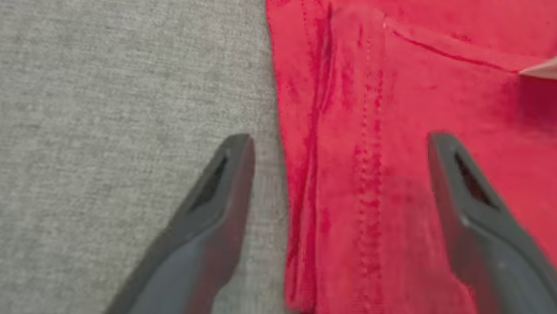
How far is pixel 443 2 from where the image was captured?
0.488 ft

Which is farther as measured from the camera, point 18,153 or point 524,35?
point 524,35

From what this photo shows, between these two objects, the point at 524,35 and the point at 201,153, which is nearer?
the point at 201,153

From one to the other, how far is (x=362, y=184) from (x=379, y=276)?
0.83 inches

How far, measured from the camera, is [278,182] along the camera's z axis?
12.2 centimetres

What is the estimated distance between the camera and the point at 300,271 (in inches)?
4.21

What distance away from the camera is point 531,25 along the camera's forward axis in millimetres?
148

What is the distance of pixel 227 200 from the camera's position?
8.9cm

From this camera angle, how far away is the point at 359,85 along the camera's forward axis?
4.77 inches

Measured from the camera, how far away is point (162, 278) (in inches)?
2.98

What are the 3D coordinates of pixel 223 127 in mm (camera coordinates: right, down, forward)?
(-15, -8, 127)

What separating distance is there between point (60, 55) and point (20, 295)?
61 millimetres

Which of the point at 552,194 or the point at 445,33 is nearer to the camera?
the point at 552,194

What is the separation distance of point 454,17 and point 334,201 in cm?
8.2

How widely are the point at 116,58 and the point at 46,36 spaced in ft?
0.067

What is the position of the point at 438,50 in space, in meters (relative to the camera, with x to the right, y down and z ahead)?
(0.048, -0.032, 0.132)

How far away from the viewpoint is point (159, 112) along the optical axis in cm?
12.7

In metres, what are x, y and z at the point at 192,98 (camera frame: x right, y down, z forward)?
(-0.023, -0.016, 0.130)

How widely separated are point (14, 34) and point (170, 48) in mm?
42

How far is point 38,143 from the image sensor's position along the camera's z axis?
0.121 meters

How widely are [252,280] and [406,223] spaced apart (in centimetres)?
3.9
